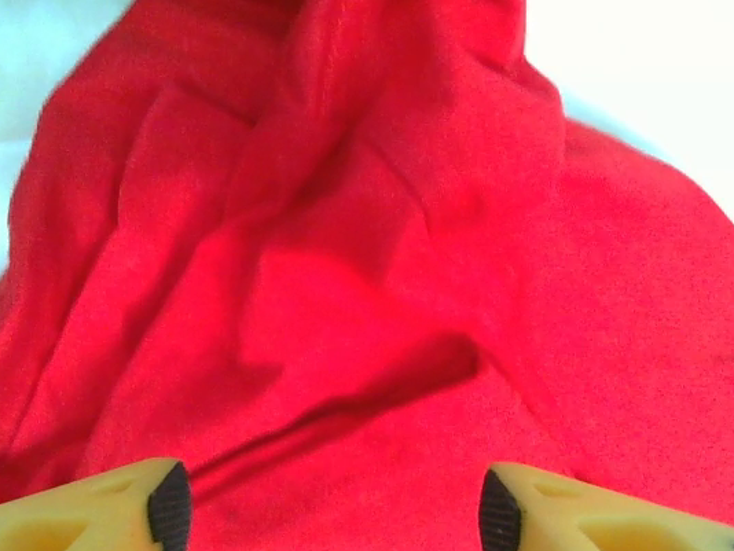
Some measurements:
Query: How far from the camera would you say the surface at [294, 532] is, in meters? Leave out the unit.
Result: 0.150
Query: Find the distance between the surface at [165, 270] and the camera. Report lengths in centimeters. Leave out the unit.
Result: 14.9
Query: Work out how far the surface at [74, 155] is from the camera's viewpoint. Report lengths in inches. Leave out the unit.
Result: 5.3
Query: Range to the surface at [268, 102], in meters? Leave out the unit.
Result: 0.138
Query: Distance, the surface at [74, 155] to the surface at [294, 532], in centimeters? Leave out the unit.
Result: 11.9
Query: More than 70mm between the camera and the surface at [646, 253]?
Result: yes
